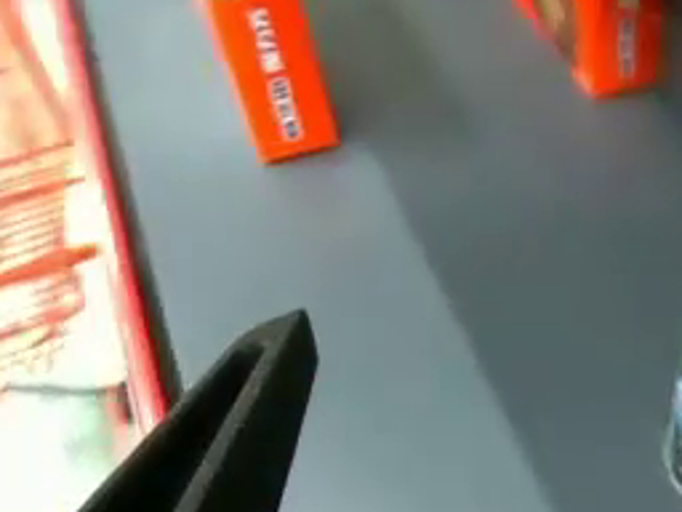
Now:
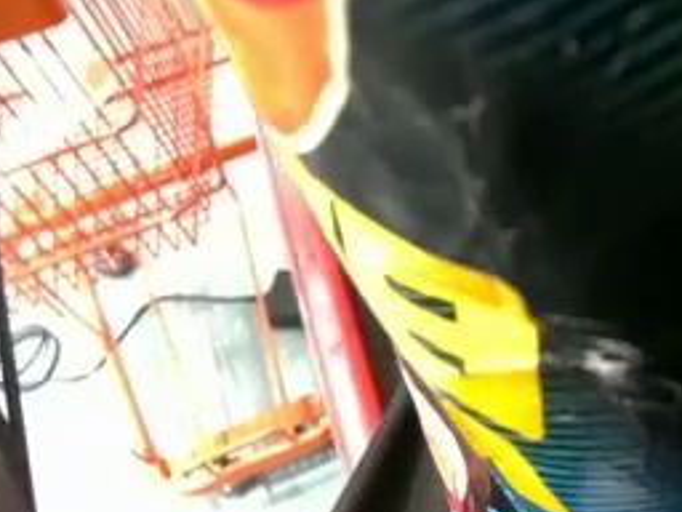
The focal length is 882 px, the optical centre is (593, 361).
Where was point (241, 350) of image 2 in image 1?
[90, 441]
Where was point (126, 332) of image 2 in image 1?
out of view
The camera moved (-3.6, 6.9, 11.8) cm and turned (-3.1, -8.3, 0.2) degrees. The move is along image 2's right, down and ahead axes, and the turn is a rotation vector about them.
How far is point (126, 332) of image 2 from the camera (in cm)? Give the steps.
Match in image 1: out of view, so can't triangulate
Depth by eye ≈ 137.9 cm
